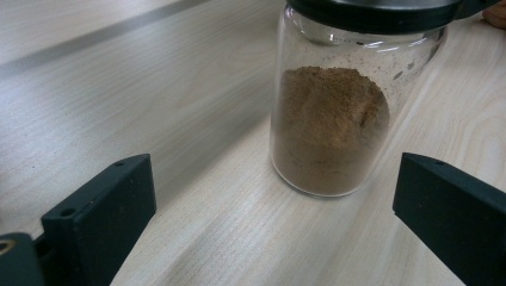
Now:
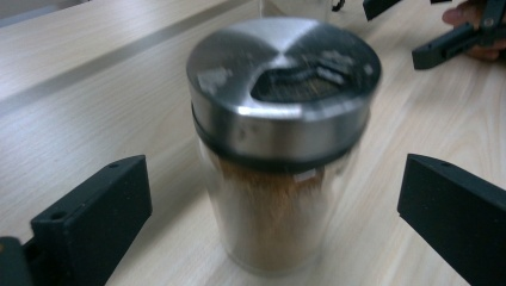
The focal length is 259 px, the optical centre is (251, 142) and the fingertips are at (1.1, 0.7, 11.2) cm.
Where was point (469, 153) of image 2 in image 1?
[499, 109]
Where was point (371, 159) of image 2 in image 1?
[410, 107]
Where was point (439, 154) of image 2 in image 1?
[472, 110]
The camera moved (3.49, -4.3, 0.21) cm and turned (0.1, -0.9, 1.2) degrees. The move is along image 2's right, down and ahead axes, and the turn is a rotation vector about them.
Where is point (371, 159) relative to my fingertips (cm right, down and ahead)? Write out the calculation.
Same point in image 1: (410, 107)
Lens distortion: small
Corrected for the turn = (410, 107) rotated by (-0.1, 0.9, -1.2) degrees = (415, 104)
Disparity in y = 104 - 159 = -55 px
Pixels from centre = 104 - 142 = -38 px
Depth = (focal length × move down - pixels from centre × move ahead) / disparity = (259 × (-4.3) - (-38) × 0.21) / (-55) = (-1113.7 - (-7.98)) / (-55) = -1105.72 / (-55) = 20.1 cm
Right of the camera = (x - centre x) × depth / focal length = (371 - 251) × 20.1 / 259 = 9.3 cm
Down from the camera = (y - centre y) × depth / focal length = (159 - 142) × 20.1 / 259 = 1.3 cm
Offset = (right, down, depth) - fingertips = (9.3, 1.3, 20.1) - (1.1, 0.7, 11.2) = (8.2, 0.6, 8.9) cm
If I closed now, would that point be between the fingertips? no
